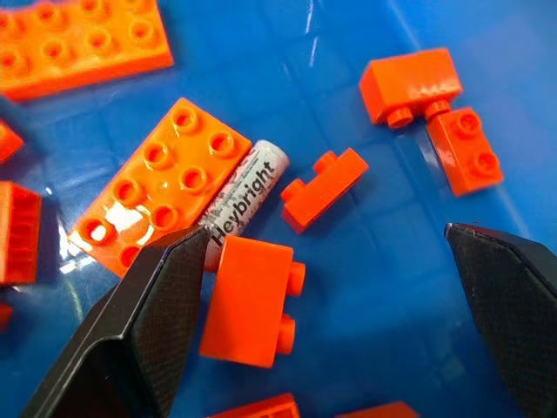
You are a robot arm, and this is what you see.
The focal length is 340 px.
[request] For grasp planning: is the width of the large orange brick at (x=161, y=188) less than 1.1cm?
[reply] nope
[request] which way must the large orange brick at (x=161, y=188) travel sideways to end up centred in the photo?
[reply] right
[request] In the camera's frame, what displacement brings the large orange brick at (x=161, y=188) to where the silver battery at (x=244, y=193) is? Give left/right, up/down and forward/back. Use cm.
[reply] 2.6cm right; 0.2cm down; 0.1cm forward
